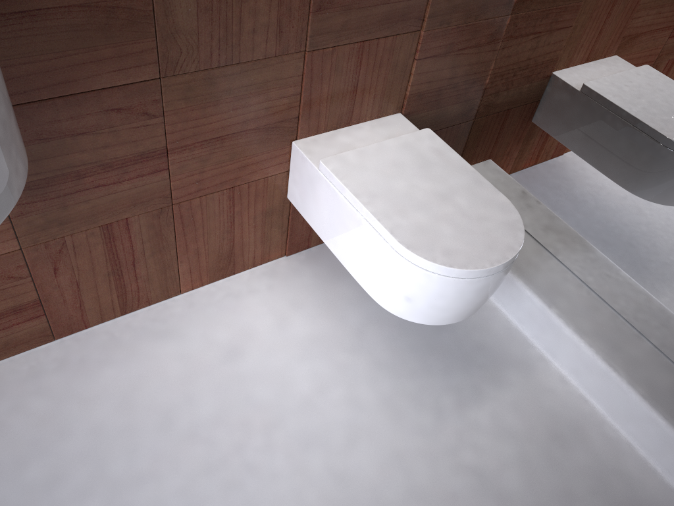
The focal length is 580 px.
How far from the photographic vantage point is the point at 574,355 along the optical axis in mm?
1482

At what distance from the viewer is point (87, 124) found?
107 centimetres

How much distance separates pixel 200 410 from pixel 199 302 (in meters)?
0.31

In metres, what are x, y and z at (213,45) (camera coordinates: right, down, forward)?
(-0.23, -0.39, 1.10)

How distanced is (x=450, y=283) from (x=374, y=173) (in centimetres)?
31

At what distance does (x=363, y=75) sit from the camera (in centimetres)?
137

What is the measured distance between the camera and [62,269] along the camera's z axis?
126 cm

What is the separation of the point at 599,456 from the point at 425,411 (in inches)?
16.5

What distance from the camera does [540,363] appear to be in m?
1.54

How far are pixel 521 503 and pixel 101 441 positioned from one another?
92 cm

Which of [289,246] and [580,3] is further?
[289,246]

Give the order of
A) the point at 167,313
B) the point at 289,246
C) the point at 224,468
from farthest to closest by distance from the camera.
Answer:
the point at 289,246
the point at 167,313
the point at 224,468

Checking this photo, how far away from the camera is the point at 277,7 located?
113 centimetres

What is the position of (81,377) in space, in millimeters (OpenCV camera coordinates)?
(-588, 287, 1343)

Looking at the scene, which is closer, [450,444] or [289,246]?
[450,444]

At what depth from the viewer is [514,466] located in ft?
4.37

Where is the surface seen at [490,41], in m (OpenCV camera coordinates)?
(0.40, -0.55, 1.53)

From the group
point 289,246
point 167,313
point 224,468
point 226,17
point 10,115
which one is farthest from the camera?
point 289,246

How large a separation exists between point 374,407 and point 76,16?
101 centimetres

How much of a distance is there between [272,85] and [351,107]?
24cm

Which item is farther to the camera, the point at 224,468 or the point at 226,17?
the point at 224,468

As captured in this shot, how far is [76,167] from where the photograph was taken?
1.12 metres

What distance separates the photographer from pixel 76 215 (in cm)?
119
